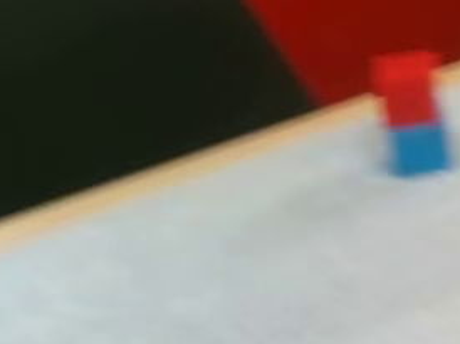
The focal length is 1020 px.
**Question:** Measure the width of the blue cube near x=418, y=146 from the image.
**Answer:** 1.4 inches

